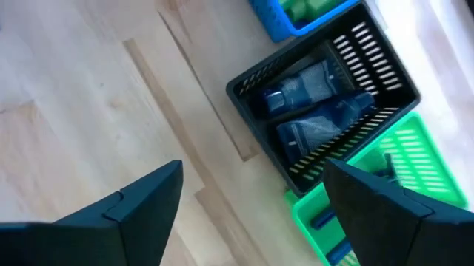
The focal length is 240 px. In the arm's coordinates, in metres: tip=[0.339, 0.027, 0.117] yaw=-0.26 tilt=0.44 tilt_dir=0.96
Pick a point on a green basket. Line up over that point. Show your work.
Green basket: pixel (359, 209)
Where the gripper would land: (225, 157)
Offset right in the picture ~ 0.027 m
Offset up in the picture ~ -0.008 m
Picture right, in the arm's axes = (cos(yaw), sin(yaw)) = (cos(-0.26), sin(-0.26)) = (0.966, -0.257)
Picture up, in the arm's axes = (-sin(yaw), cos(yaw)) = (0.257, 0.966)
Move = offset right * picture right + offset up * picture up = 0.027 * (0.966, -0.257) + (-0.008) * (0.257, 0.966) = (0.024, -0.015) m
Goal = tip + move = (0.339, 0.027) + (0.024, -0.015) = (0.363, 0.012) m
Distance to move = sqrt(0.024**2 + (-0.015)**2) = 0.028 m
Lined up before the move (within 0.02 m)? 0.028 >= 0.02, so no
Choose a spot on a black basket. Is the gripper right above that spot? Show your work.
Black basket: pixel (318, 111)
Where the gripper would land: (225, 157)
Offset right in the picture ~ 0.091 m
Offset up in the picture ~ 0.047 m
Picture right, in the arm's axes = (cos(yaw), sin(yaw)) = (cos(-0.26), sin(-0.26)) = (0.966, -0.257)
Picture up, in the arm's axes = (-sin(yaw), cos(yaw)) = (0.257, 0.966)
Move = offset right * picture right + offset up * picture up = 0.091 * (0.966, -0.257) + 0.047 * (0.257, 0.966) = (0.100, 0.022) m
Goal = tip + move = (0.339, 0.027) + (0.100, 0.022) = (0.439, 0.049) m
Distance to move = sqrt(0.100**2 + 0.022**2) = 0.102 m
Lined up (within 0.02 m)? 0.102 >= 0.02, so no
